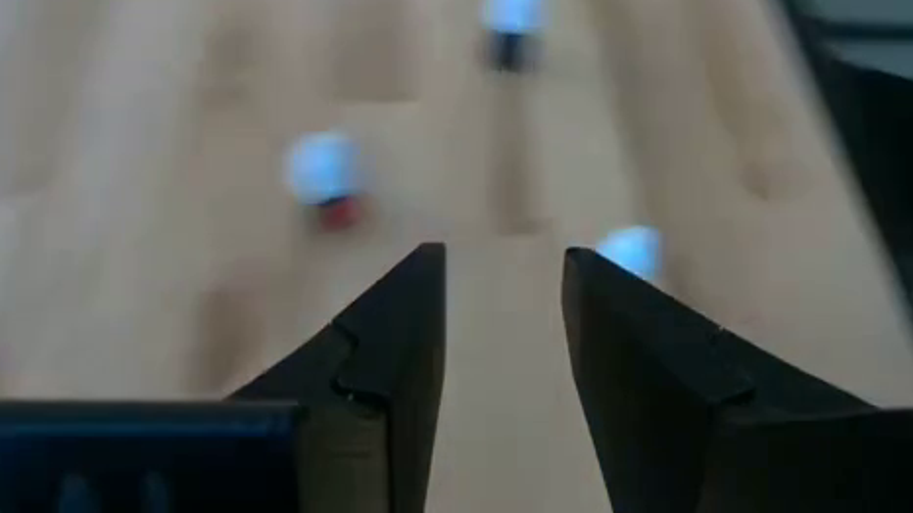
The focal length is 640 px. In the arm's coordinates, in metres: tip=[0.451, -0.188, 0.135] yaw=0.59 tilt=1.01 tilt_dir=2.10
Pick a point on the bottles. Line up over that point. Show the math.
Bottles: at (324, 171)
Where the gripper would land: (455, 458)
Gap right in the picture ~ -0.051 m
Gap up in the picture ~ 0.087 m
Picture right, in the arm's axes = (cos(yaw), sin(yaw)) = (cos(0.59), sin(0.59)) = (0.831, 0.556)
Picture up, in the arm's axes = (-sin(yaw), cos(yaw)) = (-0.556, 0.831)
Move = gap right * picture right + gap up * picture up = -0.051 * (0.831, 0.556) + 0.087 * (-0.556, 0.831) = (-0.091, 0.044) m
Target = tip + move = (0.451, -0.188) + (-0.091, 0.044) = (0.360, -0.144) m
Distance to move = sqrt((-0.091)**2 + 0.044**2) = 0.101 m
Lined up before moving (within 0.02 m)? 0.101 >= 0.02, so no
